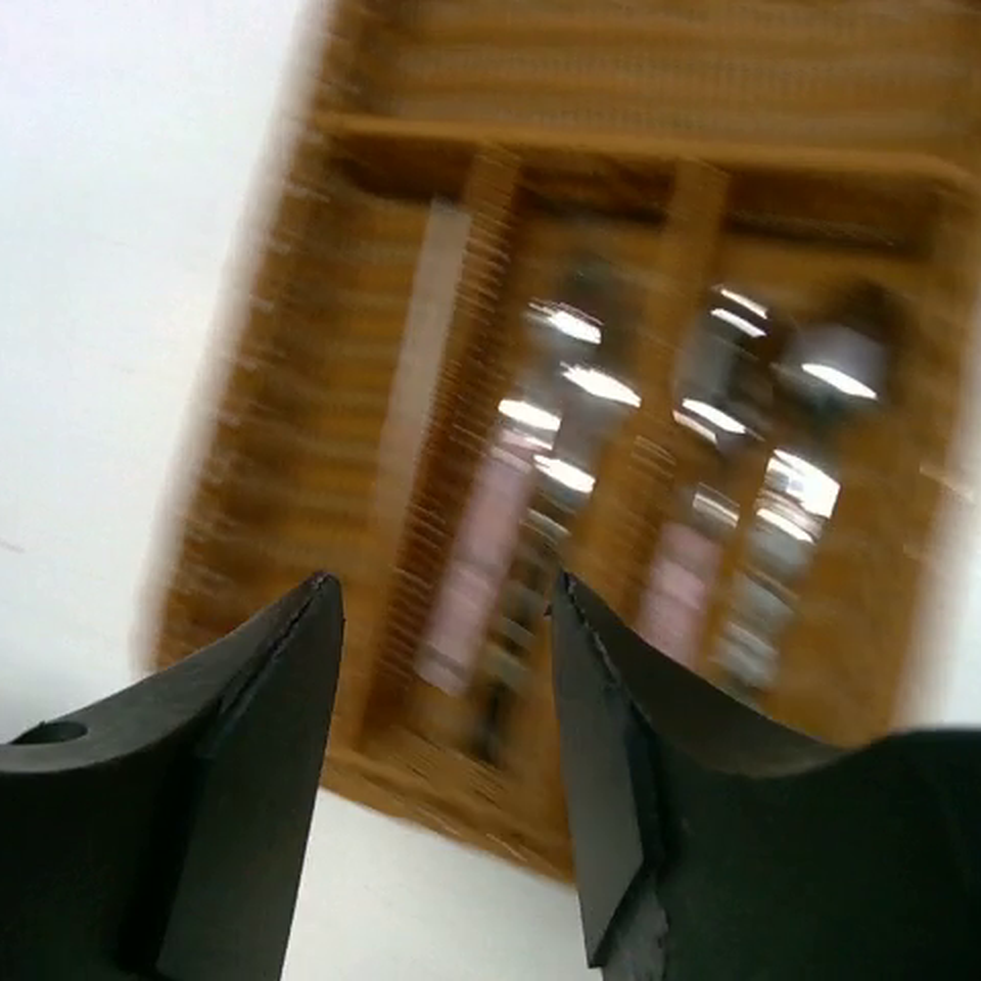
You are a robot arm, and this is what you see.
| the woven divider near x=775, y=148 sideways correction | Right by 11.4 cm |
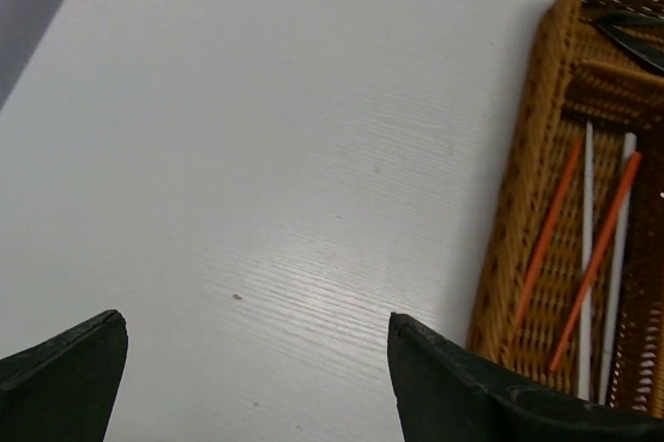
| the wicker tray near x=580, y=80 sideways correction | Right by 23.5 cm |
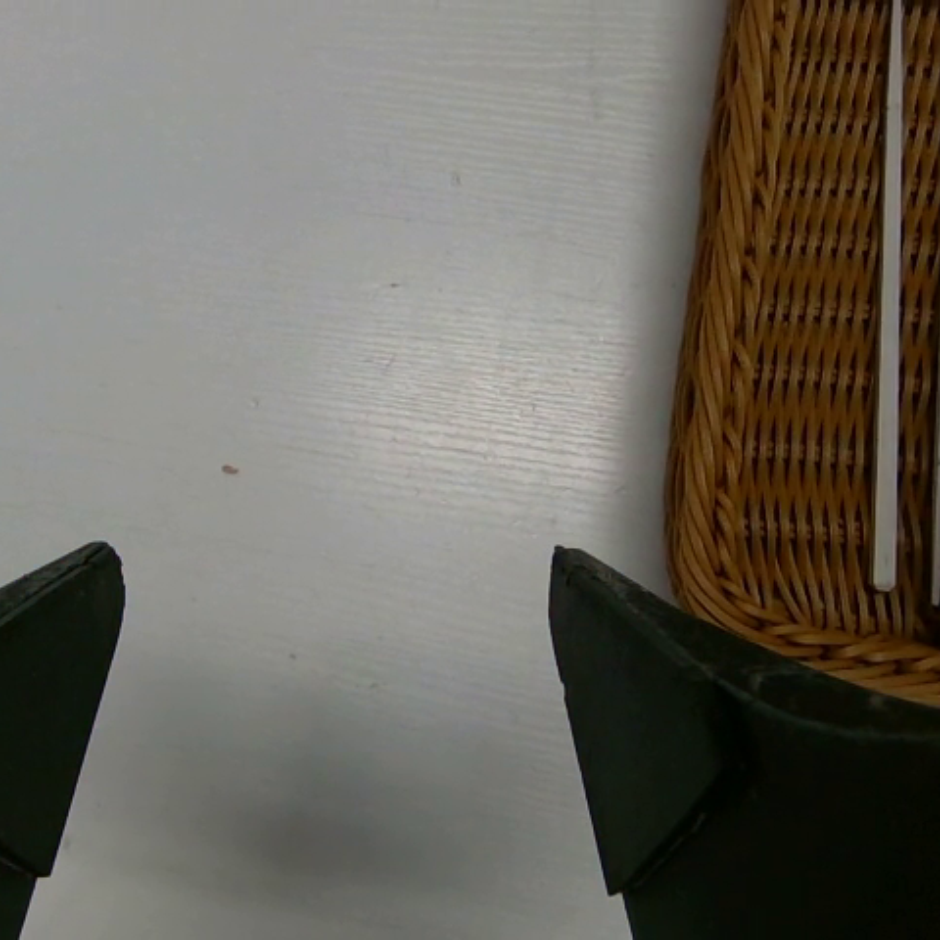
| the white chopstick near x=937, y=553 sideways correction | Right by 20.9 cm |
